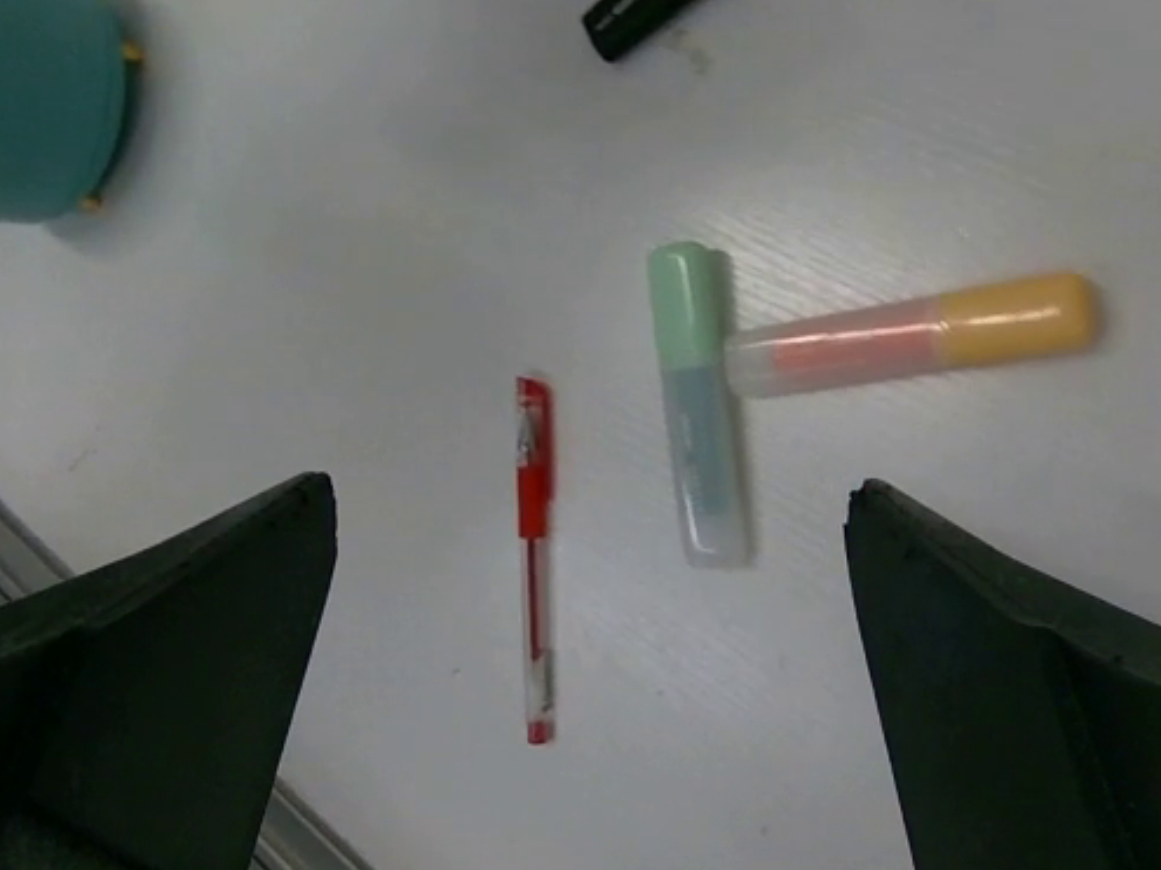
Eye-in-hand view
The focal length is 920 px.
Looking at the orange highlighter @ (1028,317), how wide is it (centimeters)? About 2cm across.
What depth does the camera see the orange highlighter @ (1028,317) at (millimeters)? 275mm, roughly.
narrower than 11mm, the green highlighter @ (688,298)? no
